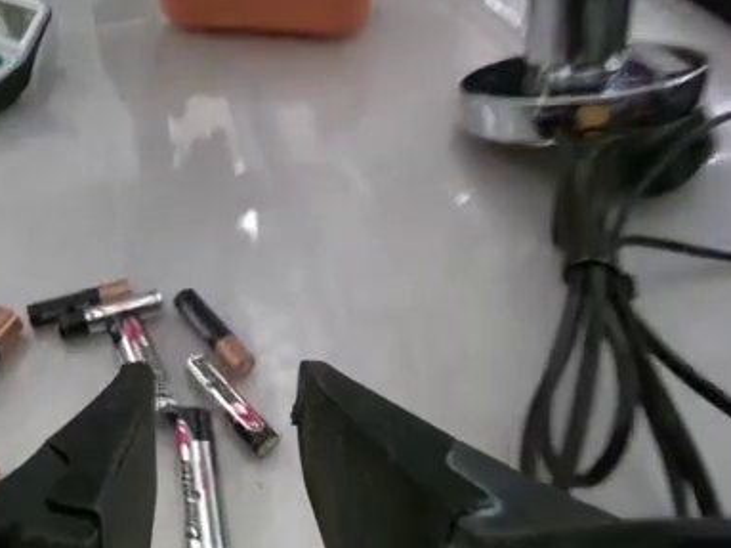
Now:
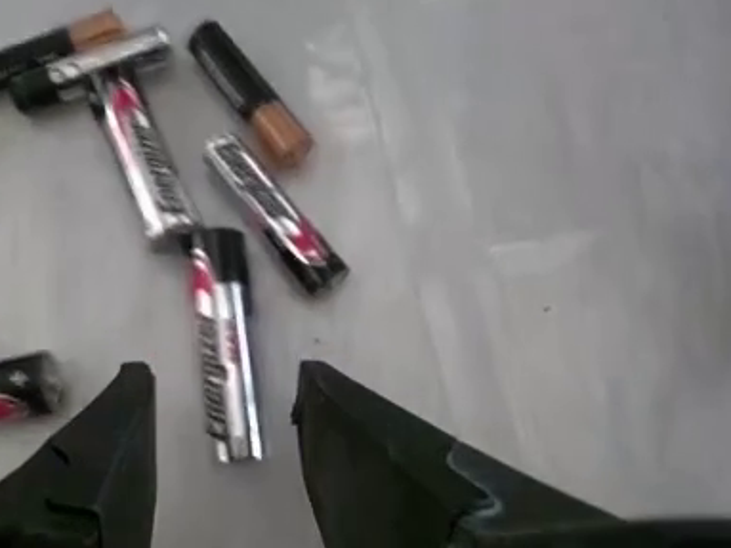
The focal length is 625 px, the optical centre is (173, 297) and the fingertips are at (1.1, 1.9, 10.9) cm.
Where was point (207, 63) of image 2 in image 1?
[186, 313]
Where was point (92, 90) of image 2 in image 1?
[112, 324]
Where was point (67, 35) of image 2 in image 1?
[97, 292]
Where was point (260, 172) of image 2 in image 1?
[220, 376]
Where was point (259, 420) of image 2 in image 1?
[221, 531]
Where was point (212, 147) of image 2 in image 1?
[190, 361]
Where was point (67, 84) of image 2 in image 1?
[95, 321]
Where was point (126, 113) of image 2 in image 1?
[135, 339]
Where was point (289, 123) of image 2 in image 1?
[239, 348]
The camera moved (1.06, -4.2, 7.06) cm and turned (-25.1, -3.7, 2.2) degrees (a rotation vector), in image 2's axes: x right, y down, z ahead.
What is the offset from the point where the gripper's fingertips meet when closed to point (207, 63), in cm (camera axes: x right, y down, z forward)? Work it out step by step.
Same point in image 1: (186, 313)
Lens distortion: small
Corrected for the turn = (186, 313) rotated by (25.1, 3.7, -2.2) degrees = (225, 22)
Disparity in y = 22 - 63 = -41 px
Pixels from centre = 22 - 297 = -275 px
Depth = (focal length × move down - pixels from centre × move ahead) / disparity = (625 × (-4.2) - (-275) × 7.06) / (-41) = (-2625 - (-1941.5)) / (-41) = -683.5 / (-41) = 16.7 cm
Right of the camera = (x - centre x) × depth / focal length = (207 - 173) × 16.7 / 625 = 0.9 cm
Down from the camera = (y - centre y) × depth / focal length = (63 - 297) × 16.7 / 625 = -6.3 cm
From the fingertips = (right, down, depth) - fingertips = (0.9, -6.3, 16.7) - (1.1, 1.9, 10.9) = (-0.2, -8.2, 5.8) cm
If I closed now, would that point be between the fingertips? no
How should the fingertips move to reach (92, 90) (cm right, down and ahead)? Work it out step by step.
Same point in image 1: (112, 324)
Lens distortion: small
Corrected for the turn = (112, 324) rotated by (25.1, 3.7, -2.2) degrees = (145, 39)
Disparity in x = 145 - 92 = 53 px
Pixels from centre = 145 - 173 = -28 px
Depth = (focal length × move right - pixels from centre × move ahead) / disparity = (625 × 1.06 - (-28) × 7.06) / 53 = (662.5 - (-197.68)) / 53 = 860.18 / 53 = 16.2 cm
Right of the camera = (x - centre x) × depth / focal length = (92 - 173) × 16.2 / 625 = -2.1 cm
Down from the camera = (y - centre y) × depth / focal length = (90 - 297) × 16.2 / 625 = -5.4 cm
From the fingertips = (right, down, depth) - fingertips = (-2.1, -5.4, 16.2) - (1.1, 1.9, 10.9) = (-3.2, -7.3, 5.3) cm
If I closed now, would that point be between the fingertips? no
